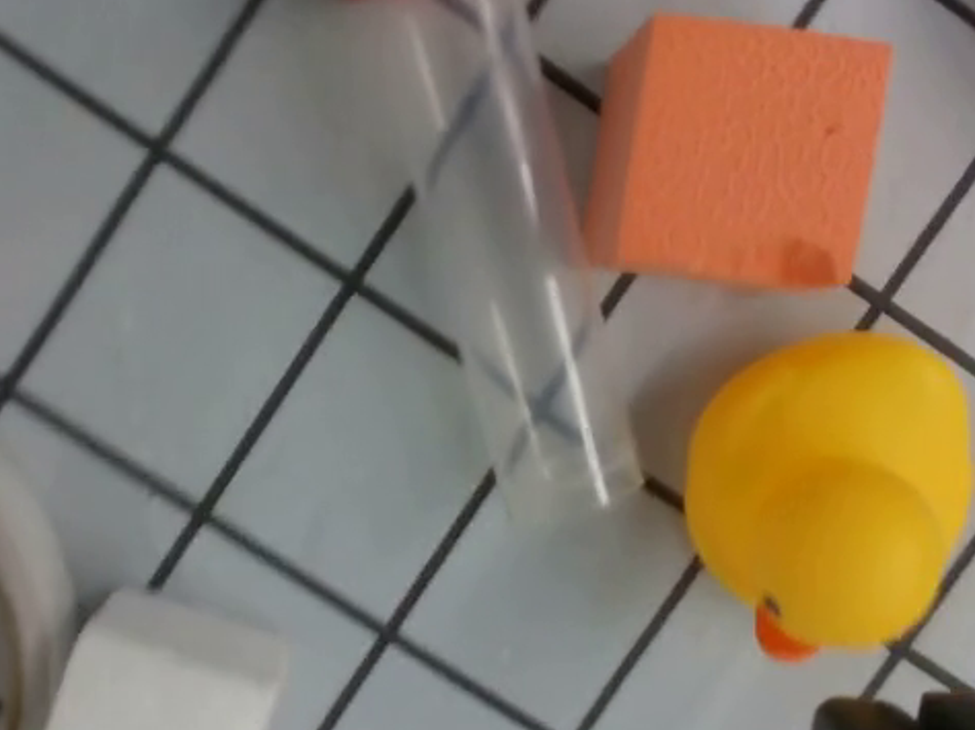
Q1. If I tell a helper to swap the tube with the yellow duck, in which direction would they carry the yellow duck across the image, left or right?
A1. left

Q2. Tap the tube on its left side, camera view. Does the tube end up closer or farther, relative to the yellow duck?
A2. closer

